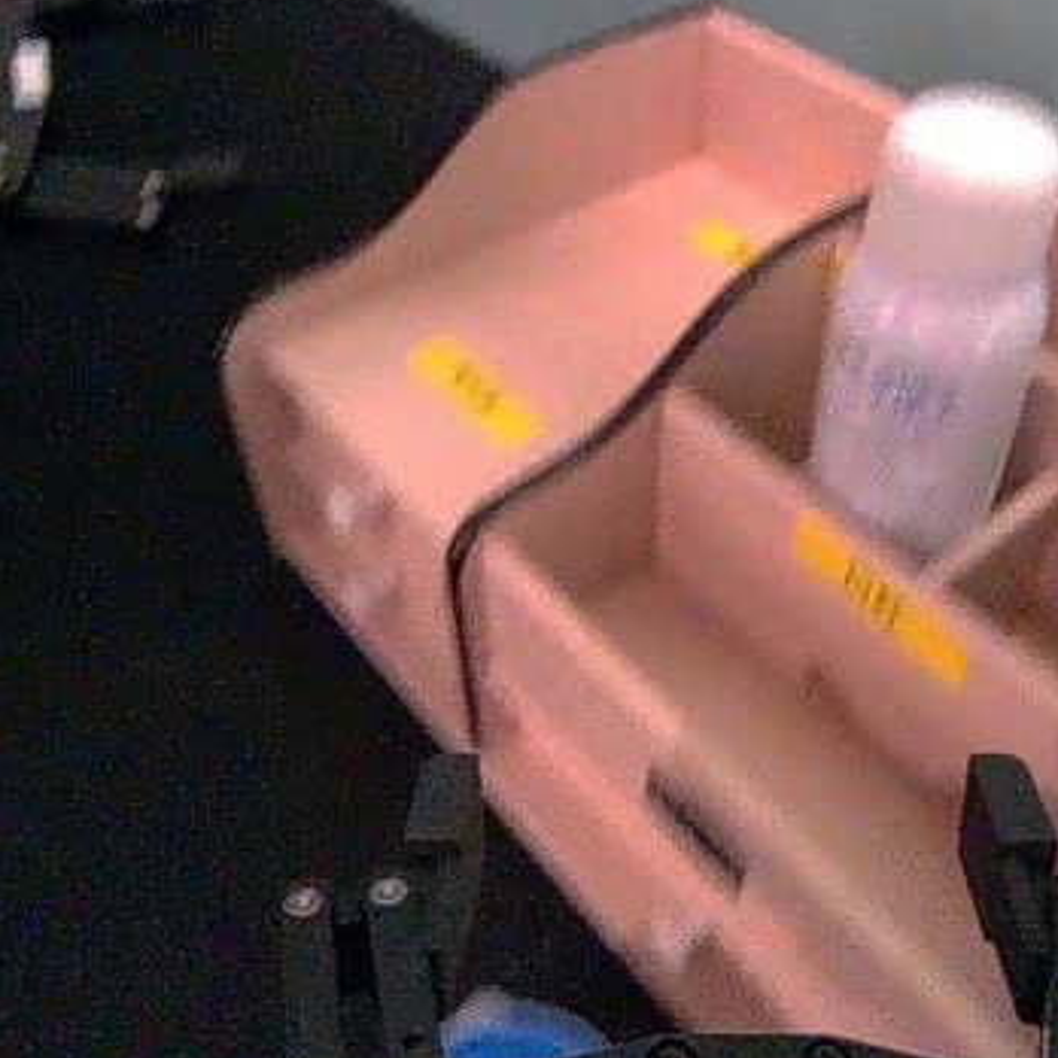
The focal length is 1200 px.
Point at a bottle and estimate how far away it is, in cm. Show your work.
Pixel: (940, 299)
Edge pixels: (841, 286), (1039, 347)
Apparent size = √((1039 − 841)² + (347 − 286)²) = 207 px
Physical size ≈ 4.2 cm
Depth = focal length × physical size ÷ apparent size = 1200 × 4.2 ÷ 207 = 24.3 cm
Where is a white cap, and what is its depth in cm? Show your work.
Pixel: (974, 156)
Edge pixels: (884, 161), (1057, 208)
Apparent size = √((1057 − 884)² + (208 − 161)²) = 179 px
Physical size ≈ 3.3 cm
Depth = focal length × physical size ÷ apparent size = 1200 × 3.3 ÷ 179 = 22.1 cm
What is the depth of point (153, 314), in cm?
48.8
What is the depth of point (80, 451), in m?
0.428
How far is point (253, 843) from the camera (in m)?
0.319
